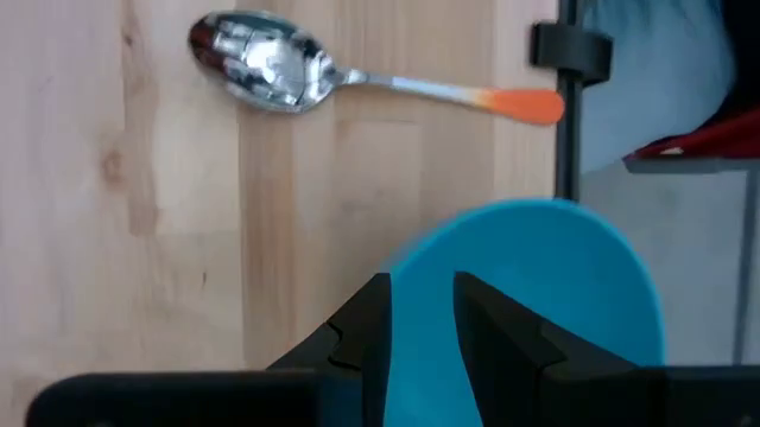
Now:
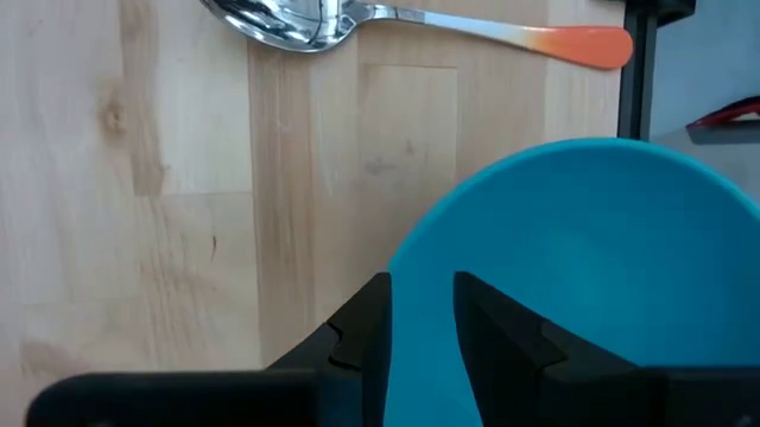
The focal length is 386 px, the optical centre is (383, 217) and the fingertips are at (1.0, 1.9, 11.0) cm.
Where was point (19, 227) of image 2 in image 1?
[17, 266]
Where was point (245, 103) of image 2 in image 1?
[235, 153]
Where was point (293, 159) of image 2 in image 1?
[277, 202]
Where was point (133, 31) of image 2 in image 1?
[135, 91]
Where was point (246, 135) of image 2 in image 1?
[235, 181]
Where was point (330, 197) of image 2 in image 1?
[309, 235]
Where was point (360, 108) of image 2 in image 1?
[336, 158]
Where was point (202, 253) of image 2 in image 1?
[192, 287]
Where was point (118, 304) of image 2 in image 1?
[109, 336]
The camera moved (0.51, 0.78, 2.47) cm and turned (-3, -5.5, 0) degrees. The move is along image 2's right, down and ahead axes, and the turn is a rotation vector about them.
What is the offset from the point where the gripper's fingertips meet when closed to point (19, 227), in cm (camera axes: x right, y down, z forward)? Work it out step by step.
In image 1: (17, 266)
Lens distortion: small
With the camera's turn undone = (17, 266) rotated by (3, 5.5, 0) degrees = (83, 243)
Shift in x = 83 - 19 = 64 px
Pixels from centre = 83 - 383 = -300 px
Depth = (focal length * move right - pixels from centre * move ahead) / shift = (386 * 0.51 - (-300) * 2.47) / 64 = (196.86 - (-741)) / 64 = 937.86 / 64 = 14.7 cm
Right of the camera = (x - centre x) * depth / focal length = (19 - 383) * 14.7 / 386 = -13.9 cm
Down from the camera = (y - centre y) * depth / focal length = (227 - 217) * 14.7 / 386 = 0.4 cm
Offset = (right, down, depth) - fingertips = (-13.9, 0.4, 14.7) - (1.0, 1.9, 11.0) = (-14.9, -1.5, 3.7) cm
Between the fingers? no
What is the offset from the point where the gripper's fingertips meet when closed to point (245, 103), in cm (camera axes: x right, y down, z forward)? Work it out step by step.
In image 1: (235, 153)
Lens distortion: small
With the camera's turn undone = (235, 153) rotated by (3, 5.5, 0) degrees = (275, 134)
Shift in y = 134 - 103 = 31 px
Pixels from centre = 134 - 217 = -83 px
Depth = (focal length * move down - pixels from centre * move ahead) / shift = (386 * 0.78 - (-83) * 2.47) / 31 = (301.08 - (-205.01)) / 31 = 506.09 / 31 = 16.3 cm
Right of the camera = (x - centre x) * depth / focal length = (245 - 383) * 16.3 / 386 = -5.8 cm
Down from the camera = (y - centre y) * depth / focal length = (103 - 217) * 16.3 / 386 = -4.8 cm
Offset = (right, down, depth) - fingertips = (-5.8, -4.8, 16.3) - (1.0, 1.9, 11.0) = (-6.8, -6.7, 5.3) cm
Between the fingers? no
